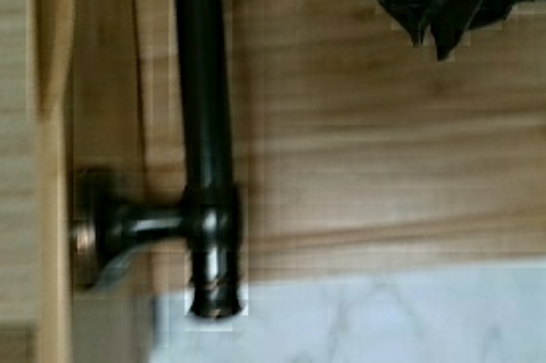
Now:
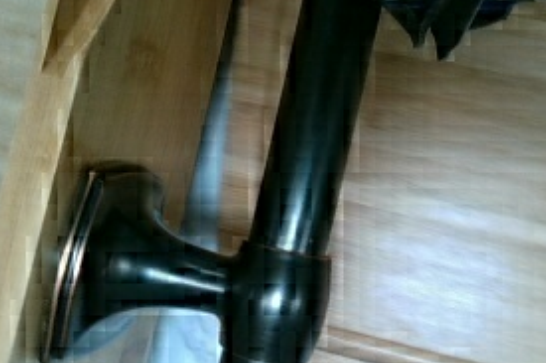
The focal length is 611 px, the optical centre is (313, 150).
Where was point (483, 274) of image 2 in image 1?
hidden
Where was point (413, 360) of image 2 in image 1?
hidden
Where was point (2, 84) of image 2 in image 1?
out of view
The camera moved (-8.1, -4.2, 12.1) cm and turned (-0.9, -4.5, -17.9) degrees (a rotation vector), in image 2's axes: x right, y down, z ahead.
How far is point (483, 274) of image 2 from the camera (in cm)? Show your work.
Match in image 1: hidden, so can't triangulate
Depth by eye ≈ 22.5 cm
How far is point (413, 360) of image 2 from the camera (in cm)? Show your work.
Match in image 1: hidden, so can't triangulate
Depth by eye ≈ 22.7 cm
